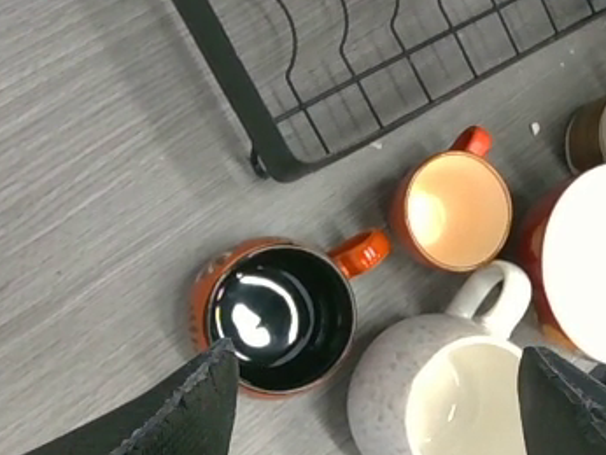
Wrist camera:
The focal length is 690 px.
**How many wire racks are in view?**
One

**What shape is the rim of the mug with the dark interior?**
Round

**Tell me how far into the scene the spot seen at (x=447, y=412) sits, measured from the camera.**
39.3 centimeters.

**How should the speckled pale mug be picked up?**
Grip it gently by its handle or rim, and keep it from knocking against the cups beside it.

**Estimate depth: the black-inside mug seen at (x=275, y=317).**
37.2 centimeters.

